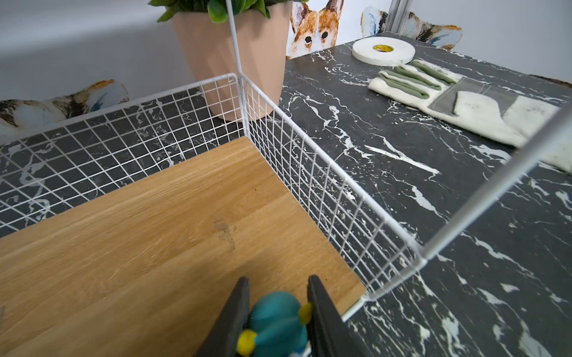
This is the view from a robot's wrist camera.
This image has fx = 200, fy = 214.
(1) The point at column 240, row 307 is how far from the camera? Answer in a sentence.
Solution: The camera is separated from the point at column 240, row 307 by 7.3 centimeters.
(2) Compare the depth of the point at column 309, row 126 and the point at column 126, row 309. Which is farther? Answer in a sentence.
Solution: As for the point at column 309, row 126 and the point at column 126, row 309, the farther away is the point at column 309, row 126.
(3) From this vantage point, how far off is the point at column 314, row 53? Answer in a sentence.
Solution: The point at column 314, row 53 has a depth from the camera of 43.4 centimeters.
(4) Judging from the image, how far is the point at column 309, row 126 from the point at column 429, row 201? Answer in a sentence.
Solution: Measured point to point, the point at column 309, row 126 and the point at column 429, row 201 are 15.6 centimeters apart.
